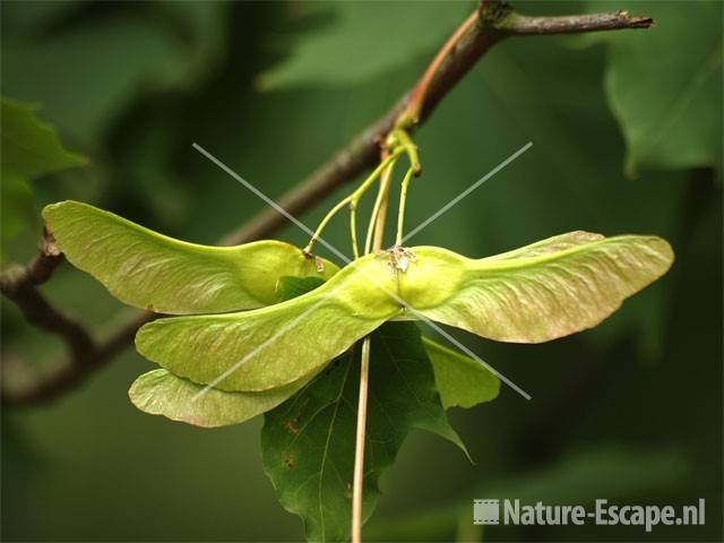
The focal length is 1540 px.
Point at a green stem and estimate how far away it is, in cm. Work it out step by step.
Location: (353, 197)
Edges: (304, 251), (401, 147)
Size in pixels = sqrt((401 - 304)**2 + (251 - 147)**2) = 142 px
True size ~ 2.1 cm
Distance = focal length * true size / size in pixels = 1540 * 2.1 / 142 = 22.8 cm
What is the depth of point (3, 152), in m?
0.267
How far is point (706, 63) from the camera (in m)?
0.312
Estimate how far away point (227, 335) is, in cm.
21.2
